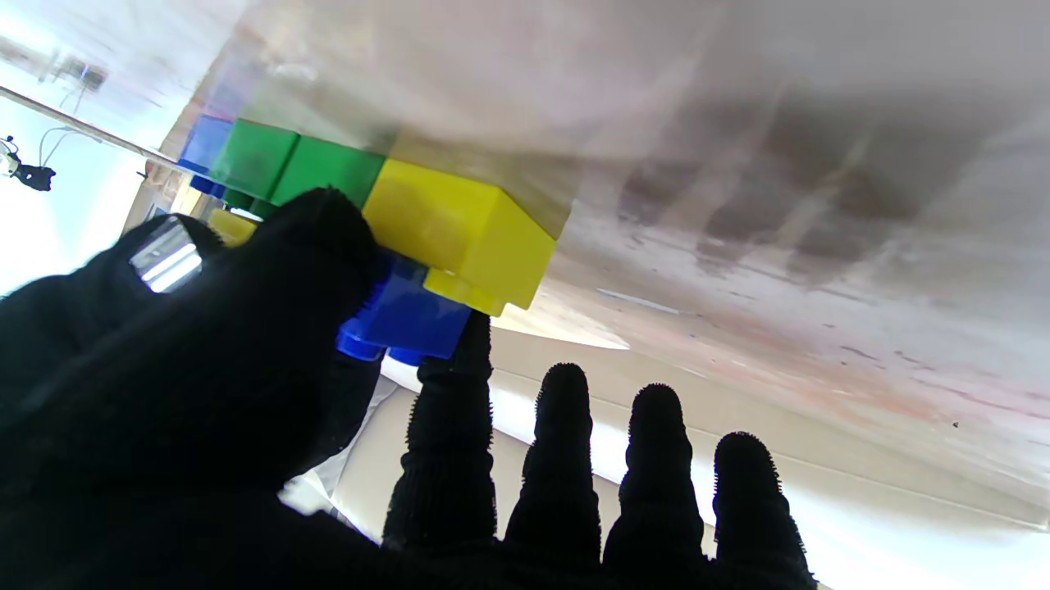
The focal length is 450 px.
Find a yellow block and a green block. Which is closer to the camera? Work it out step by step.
Yellow block: pixel (446, 218), depth ≈ 8.4 cm
Green block: pixel (326, 162), depth ≈ 10.4 cm
Compare the depths: 8.4 < 10.4
Closer: yellow block
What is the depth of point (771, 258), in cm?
6.7
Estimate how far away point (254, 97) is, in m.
0.097
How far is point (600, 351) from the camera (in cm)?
52.8
